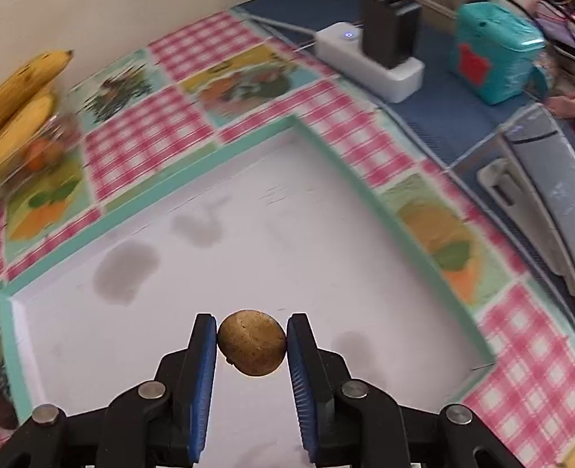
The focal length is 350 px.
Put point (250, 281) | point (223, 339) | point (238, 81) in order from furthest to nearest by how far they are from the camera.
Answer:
point (238, 81) → point (250, 281) → point (223, 339)

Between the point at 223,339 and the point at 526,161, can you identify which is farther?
the point at 526,161

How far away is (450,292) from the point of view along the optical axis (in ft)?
0.64

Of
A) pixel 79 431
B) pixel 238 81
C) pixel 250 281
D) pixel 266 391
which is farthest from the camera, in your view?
pixel 238 81

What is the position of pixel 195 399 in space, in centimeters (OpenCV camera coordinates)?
(-2.1, 3.9, 7.2)

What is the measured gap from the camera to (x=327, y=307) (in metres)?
0.22

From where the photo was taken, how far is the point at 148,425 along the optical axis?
63 mm

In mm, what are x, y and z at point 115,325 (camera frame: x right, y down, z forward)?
(-123, 67, 224)

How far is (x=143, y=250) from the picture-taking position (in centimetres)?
25.1

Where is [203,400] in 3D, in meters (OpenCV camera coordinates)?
(-0.020, 0.041, 0.078)

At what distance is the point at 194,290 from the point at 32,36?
39.5 cm

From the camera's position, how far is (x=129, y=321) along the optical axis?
225 millimetres

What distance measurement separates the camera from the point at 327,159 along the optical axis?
26.6 cm

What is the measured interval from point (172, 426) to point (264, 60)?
0.37m

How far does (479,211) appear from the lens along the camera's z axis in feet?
0.80

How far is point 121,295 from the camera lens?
23.5 cm

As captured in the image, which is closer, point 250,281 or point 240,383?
point 240,383

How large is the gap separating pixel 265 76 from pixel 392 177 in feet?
0.55

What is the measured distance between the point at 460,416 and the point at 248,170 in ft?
0.78

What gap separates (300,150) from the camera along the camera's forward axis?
277 mm

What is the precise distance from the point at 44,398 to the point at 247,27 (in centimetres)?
46.1

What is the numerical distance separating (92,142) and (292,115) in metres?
0.22
